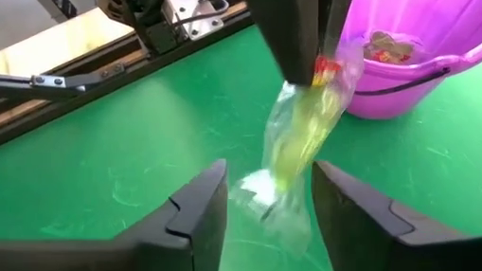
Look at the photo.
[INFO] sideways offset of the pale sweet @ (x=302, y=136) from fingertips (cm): right by 1
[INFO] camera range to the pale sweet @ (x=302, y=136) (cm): 11
